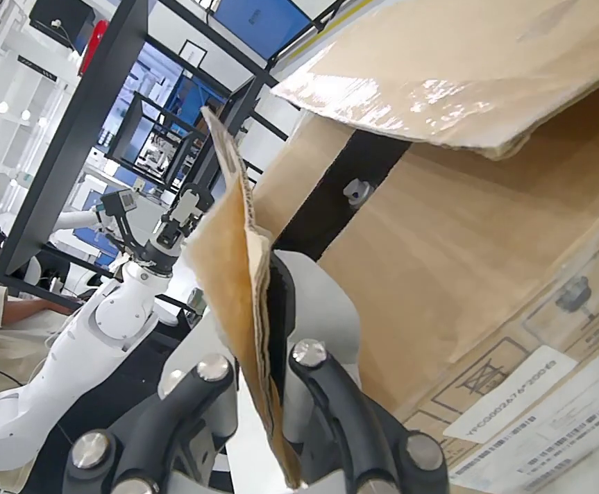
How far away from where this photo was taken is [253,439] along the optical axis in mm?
436

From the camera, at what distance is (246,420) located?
47.1cm

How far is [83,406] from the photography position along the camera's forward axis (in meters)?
0.79

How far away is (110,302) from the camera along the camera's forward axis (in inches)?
20.67

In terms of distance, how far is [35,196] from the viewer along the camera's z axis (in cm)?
74.6

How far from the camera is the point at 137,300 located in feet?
1.73

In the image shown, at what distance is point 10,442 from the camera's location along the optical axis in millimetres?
524

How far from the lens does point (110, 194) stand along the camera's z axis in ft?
1.60
